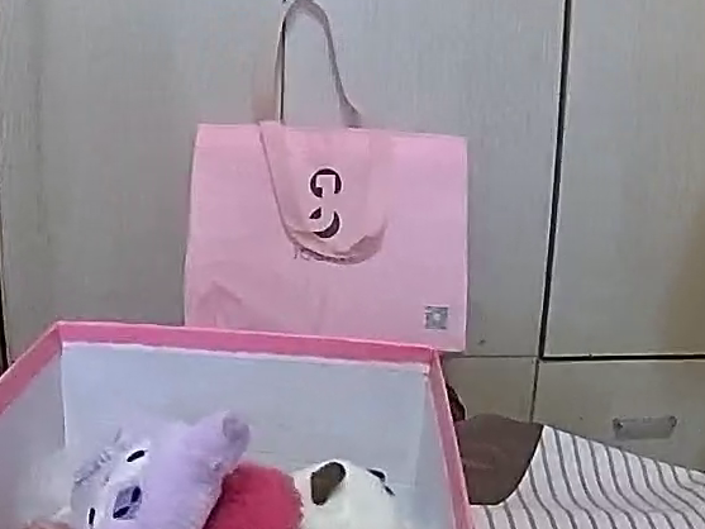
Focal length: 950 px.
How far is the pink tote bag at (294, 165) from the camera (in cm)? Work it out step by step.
Physical size ≈ 31.1 cm
Edges: (193, 157), (466, 180)
Size in pixels = √((466 - 193)² + (180 - 157)²) = 274 px
Distance = focal length · physical size / size in pixels = 950 · 31.1 / 274 = 107.8 cm
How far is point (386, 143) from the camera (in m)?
1.052
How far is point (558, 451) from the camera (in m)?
0.675
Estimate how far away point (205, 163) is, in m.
1.043
